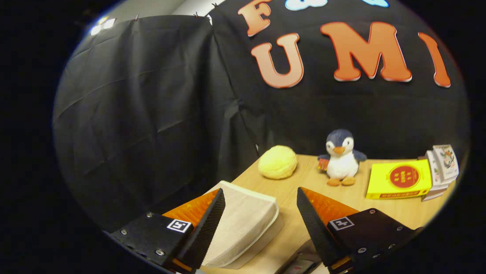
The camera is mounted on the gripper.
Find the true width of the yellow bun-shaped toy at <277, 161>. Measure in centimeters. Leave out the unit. 16.6
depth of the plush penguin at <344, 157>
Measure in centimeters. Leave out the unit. 46.2
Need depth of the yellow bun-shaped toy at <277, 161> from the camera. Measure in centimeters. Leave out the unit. 58.8
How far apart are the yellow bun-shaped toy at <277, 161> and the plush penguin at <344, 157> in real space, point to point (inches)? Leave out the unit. 10.6
